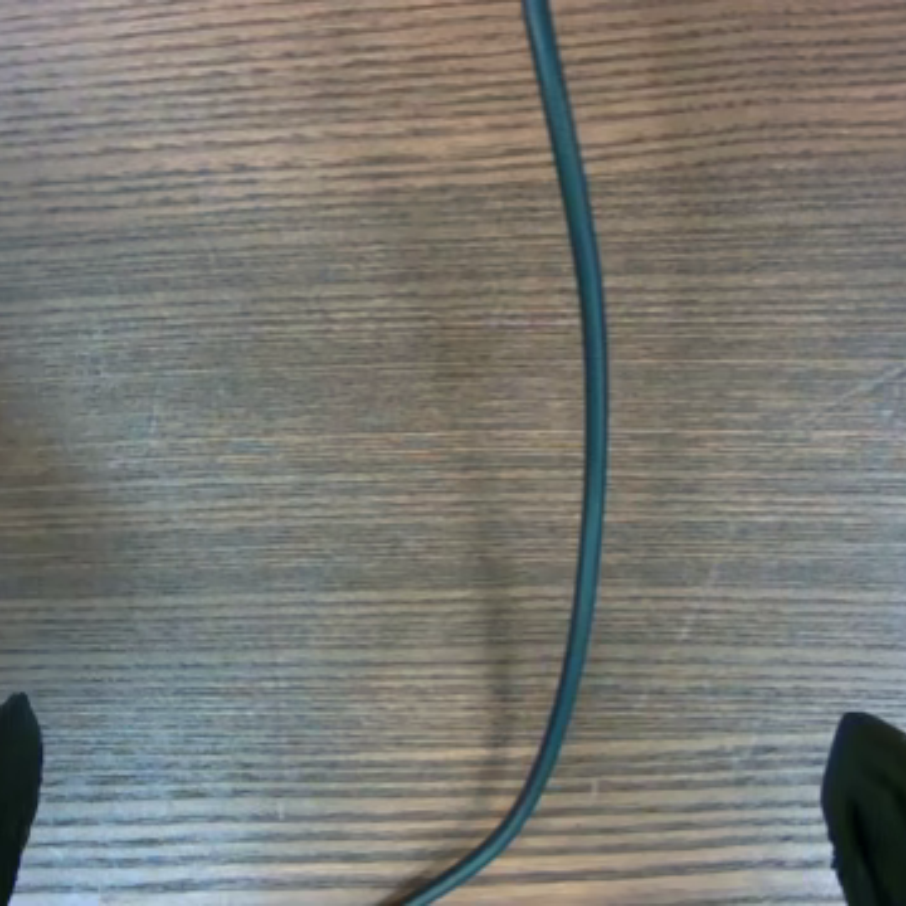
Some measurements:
**Question:** how much sideways and how much vertical for the gripper to target the charger at x=595, y=378
Use millimeters. Leave out the unit. Count left and up as positive.
**Answer:** -32, 16

**Question:** how far is the charger at x=595, y=378 in front of gripper along the direction its pointing
Use millimeters. Leave out the unit.
**Answer:** 85

